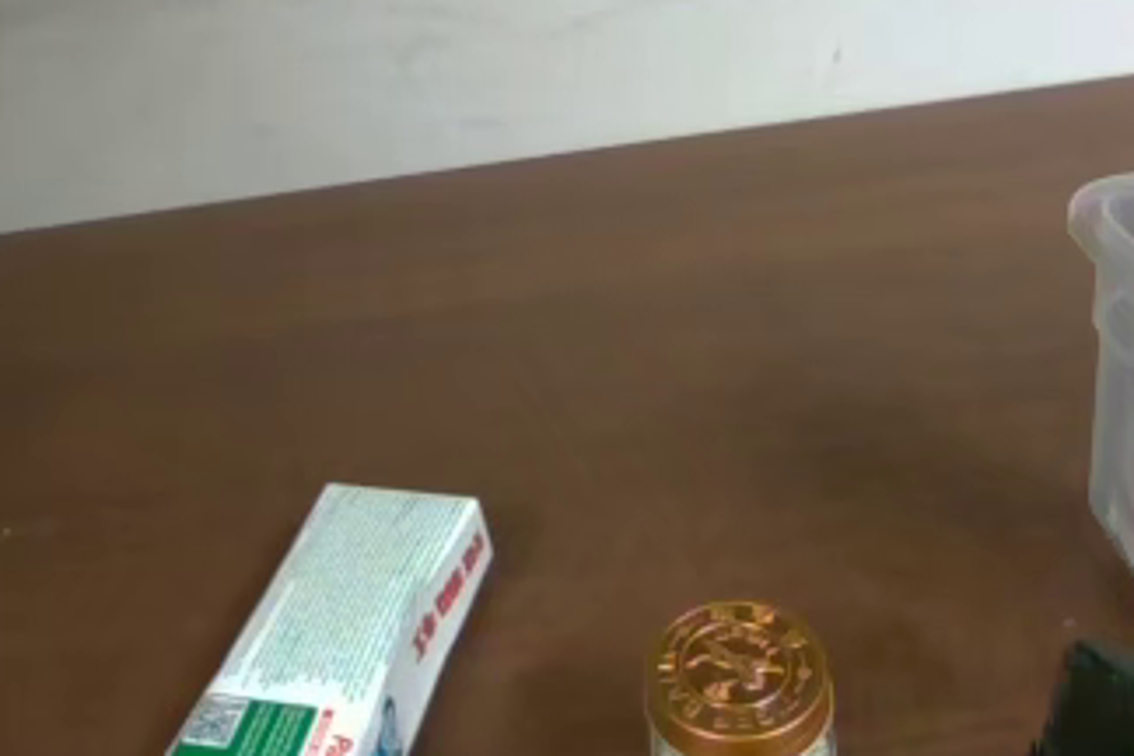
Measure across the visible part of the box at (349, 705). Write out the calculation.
Real size ≈ 5.3 cm
Endpoints: (228, 654), (418, 734)
Apparent size = sqrt((418 - 228)^2 + (734 - 654)^2) = 206 px
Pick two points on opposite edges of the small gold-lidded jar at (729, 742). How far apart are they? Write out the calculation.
Real size ≈ 3.7 cm
Endpoints: (654, 746), (832, 737)
Apparent size = sqrt((832 - 654)^2 + (746 - 737)^2) = 178 px
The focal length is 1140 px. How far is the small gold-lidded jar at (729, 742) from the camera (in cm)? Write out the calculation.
Depth = focal length * real size / apparent size = 1140 * 3.7 / 178 = 23.7 cm
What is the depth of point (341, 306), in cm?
51.4
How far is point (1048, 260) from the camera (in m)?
0.453
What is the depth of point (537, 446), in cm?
40.2
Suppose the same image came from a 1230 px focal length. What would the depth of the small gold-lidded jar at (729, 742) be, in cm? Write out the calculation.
Depth = focal length * real size / apparent size = 1230 * 3.7 / 178 = 25.6 cm
